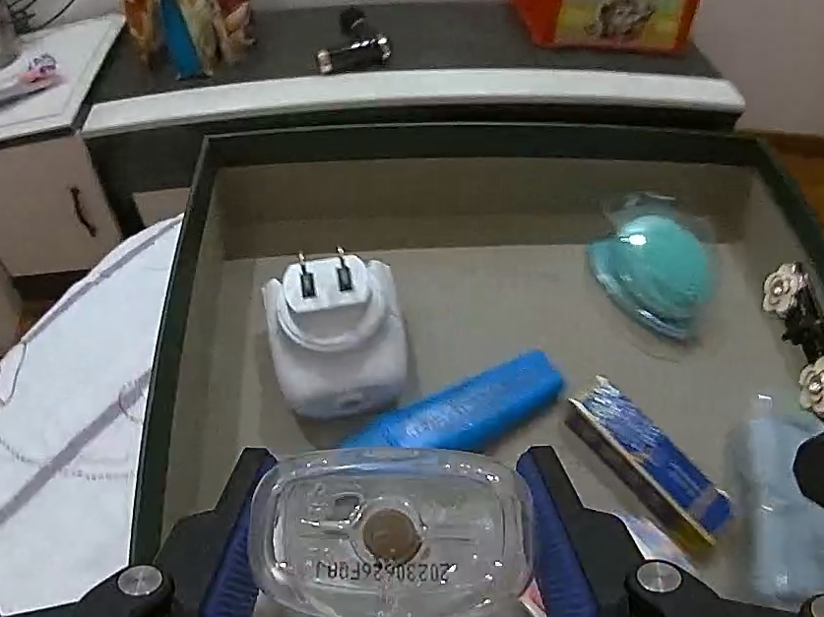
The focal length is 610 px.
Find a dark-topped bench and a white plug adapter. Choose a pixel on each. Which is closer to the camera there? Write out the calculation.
Dark-topped bench: at (407, 51), depth ≈ 98.7 cm
White plug adapter: at (332, 334), depth ≈ 20.7 cm
Comparison: 20.7 < 98.7
Closer to the camera: white plug adapter
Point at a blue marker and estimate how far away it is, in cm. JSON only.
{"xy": [457, 411], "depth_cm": 21.5}
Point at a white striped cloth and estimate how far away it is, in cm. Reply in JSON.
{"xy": [12, 446], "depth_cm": 22.0}
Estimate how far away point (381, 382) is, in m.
0.214
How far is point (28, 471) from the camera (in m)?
0.214
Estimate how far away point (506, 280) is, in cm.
27.4
